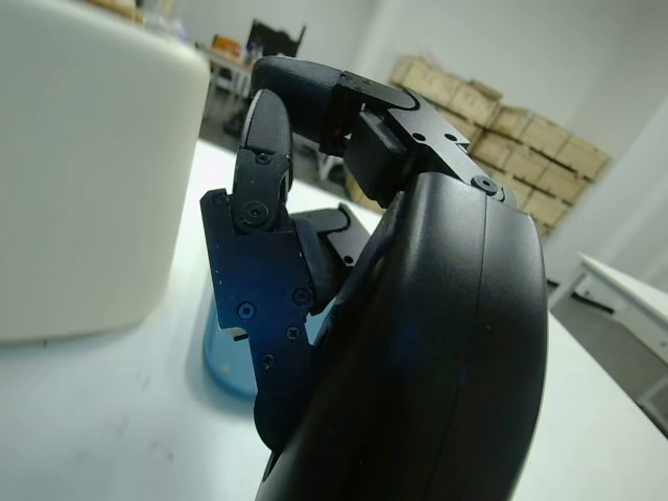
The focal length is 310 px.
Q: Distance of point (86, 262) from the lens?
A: I'd estimate 170 mm.
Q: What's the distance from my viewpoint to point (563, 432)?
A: It's about 308 mm away.
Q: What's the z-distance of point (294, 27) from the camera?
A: Point (294, 27) sits about 2995 mm away.
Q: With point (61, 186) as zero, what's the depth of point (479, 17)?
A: Something like 2637 mm.
